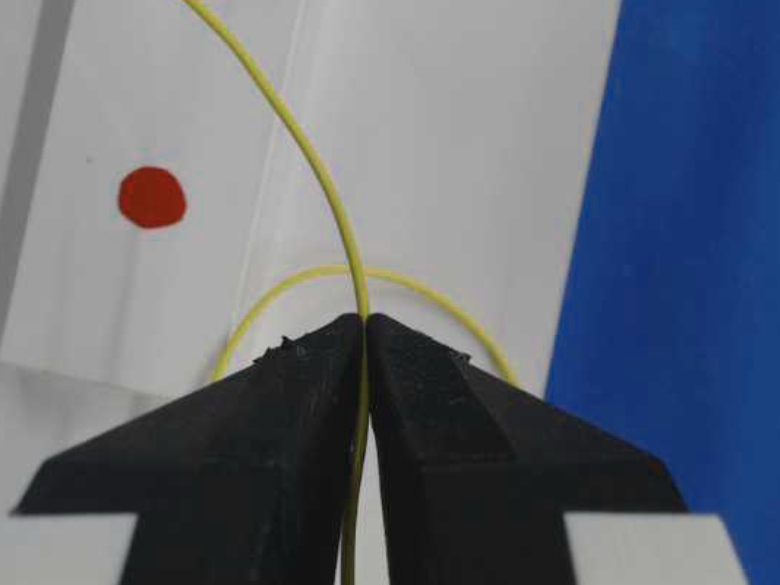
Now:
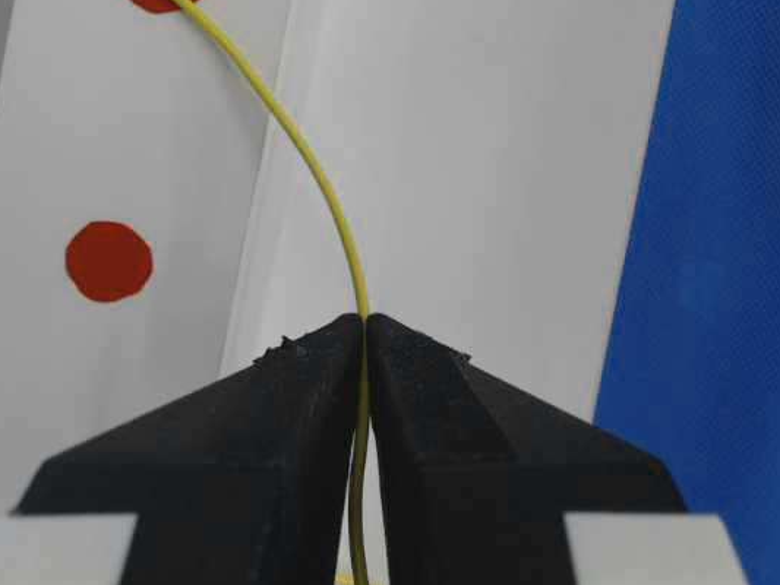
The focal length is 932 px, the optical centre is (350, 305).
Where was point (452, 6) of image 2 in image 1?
out of view
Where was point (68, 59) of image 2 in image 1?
out of view
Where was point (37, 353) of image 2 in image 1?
[139, 32]
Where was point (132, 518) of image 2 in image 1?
on the gripper
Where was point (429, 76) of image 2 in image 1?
out of view
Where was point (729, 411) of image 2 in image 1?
[702, 141]
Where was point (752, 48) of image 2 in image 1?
out of view
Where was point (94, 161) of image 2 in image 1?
out of view
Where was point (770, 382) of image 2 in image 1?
[736, 118]
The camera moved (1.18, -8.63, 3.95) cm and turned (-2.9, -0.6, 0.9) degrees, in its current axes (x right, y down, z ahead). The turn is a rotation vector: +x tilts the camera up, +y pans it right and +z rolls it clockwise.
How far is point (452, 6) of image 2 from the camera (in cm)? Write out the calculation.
Same point in image 1: out of view, so can't triangulate
Depth by eye ~ 20.7 cm
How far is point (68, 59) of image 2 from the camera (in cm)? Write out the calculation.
Same point in image 1: out of view, so can't triangulate
Depth by eye ~ 18.0 cm
